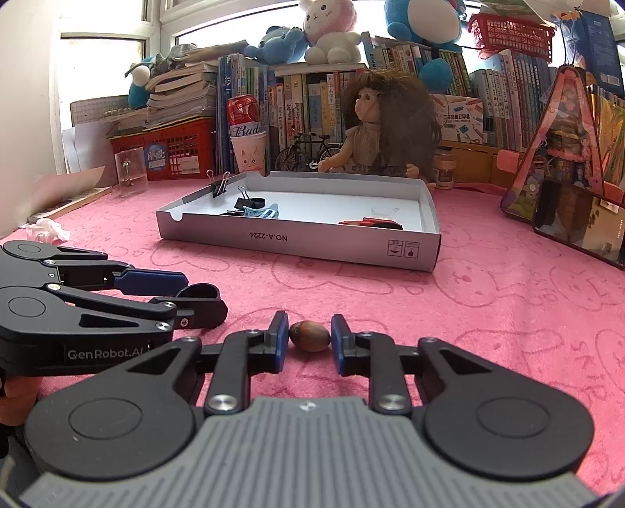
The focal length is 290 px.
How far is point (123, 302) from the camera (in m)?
0.118
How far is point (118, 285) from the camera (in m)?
0.164
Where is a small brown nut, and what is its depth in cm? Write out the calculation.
Location: (310, 335)
Edges: (307, 352), (312, 320)
Apparent size = √((312 − 307)² + (352 − 320)²) = 32 px
Real size ≈ 1.7 cm
Depth = focal length × real size / apparent size = 290 × 1.7 / 32 = 15.4 cm
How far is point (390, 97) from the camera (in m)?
0.421
